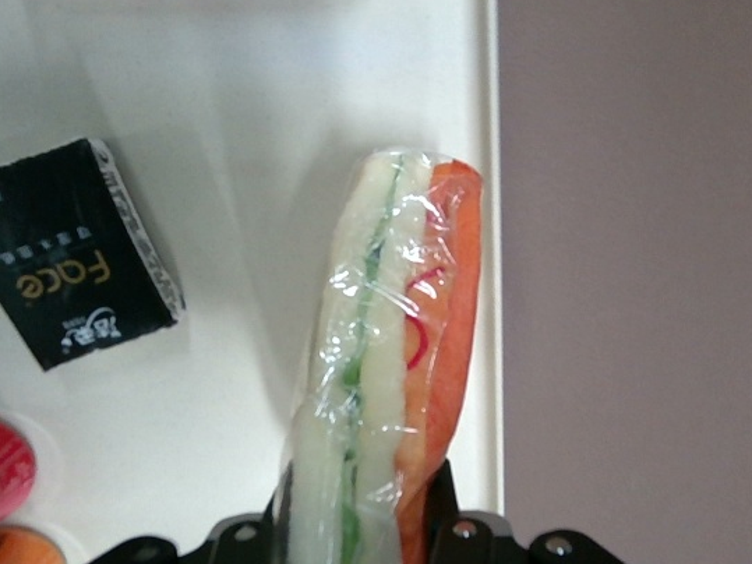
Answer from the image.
The arm brings its fingertips to the black packet at (48, 224) by translating the gripper 11.5 centimetres left, 7.5 centimetres up and 3.9 centimetres forward.
Aiming the end effector at the tray at (237, 84) requires, in the camera image, a move up.
The along-axis distance from the fingertips to the tray at (237, 84) works out to 7.0 centimetres.
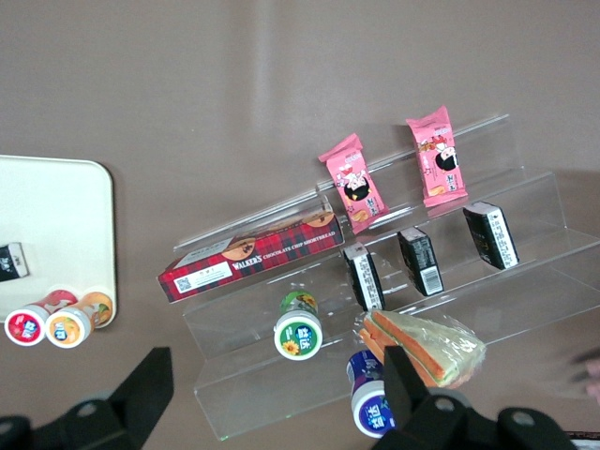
The arm brings its fingertips to the sandwich at (444, 353) by translating the gripper 14.3 centimetres right, 9.3 centimetres down and 17.9 centimetres forward.
Aiming the end effector at the blue-lidded cup at (371, 412) requires, in the camera image, a move down.
The along-axis distance from the fingertips to the blue-lidded cup at (371, 412) works out to 18.2 centimetres.
